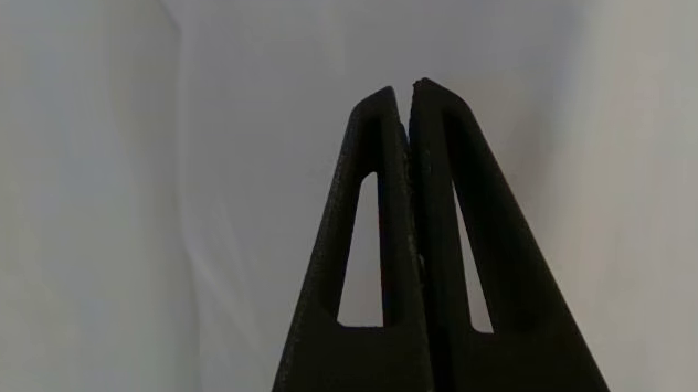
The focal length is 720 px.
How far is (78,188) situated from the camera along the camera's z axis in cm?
18.3

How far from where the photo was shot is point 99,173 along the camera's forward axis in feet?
0.61

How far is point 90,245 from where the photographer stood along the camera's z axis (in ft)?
0.61

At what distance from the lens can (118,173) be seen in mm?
186

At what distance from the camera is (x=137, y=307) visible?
19.3 centimetres

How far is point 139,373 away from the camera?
7.77 inches

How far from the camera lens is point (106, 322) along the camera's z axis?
19.1 centimetres

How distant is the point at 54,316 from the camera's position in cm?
18.6

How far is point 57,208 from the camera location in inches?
7.18
